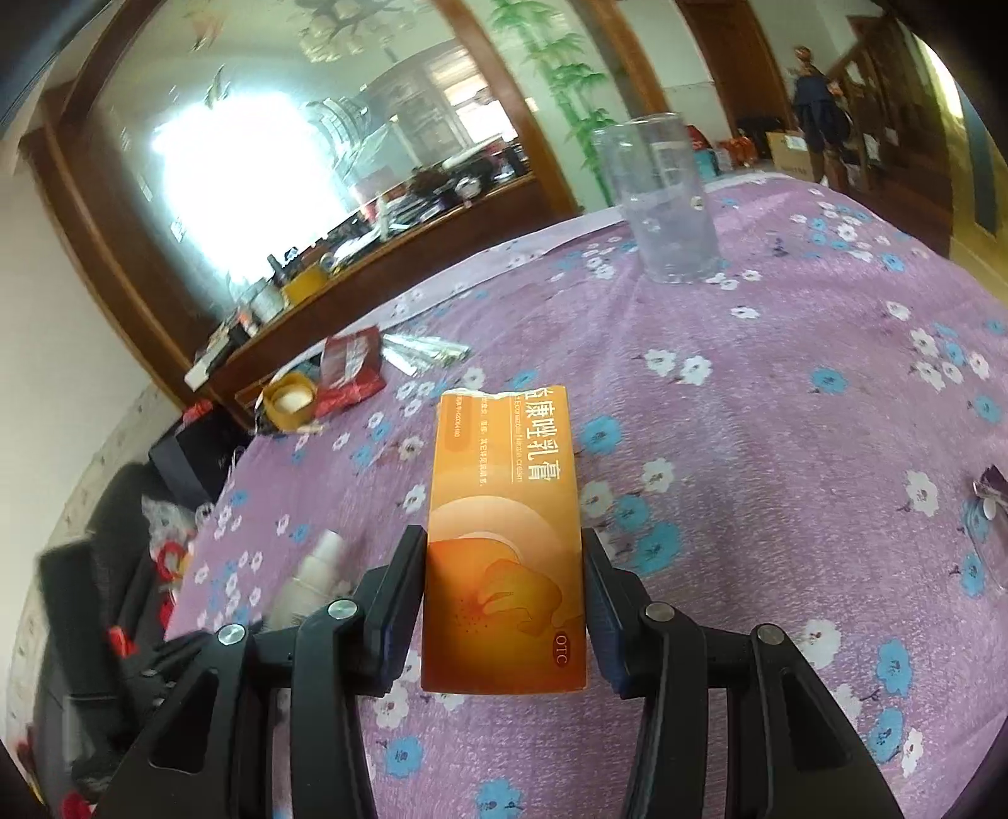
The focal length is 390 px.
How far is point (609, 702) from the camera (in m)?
0.120
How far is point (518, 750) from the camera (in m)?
0.119
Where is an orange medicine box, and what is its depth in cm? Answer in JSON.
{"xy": [502, 595], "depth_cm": 9.6}
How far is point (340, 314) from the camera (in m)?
0.775
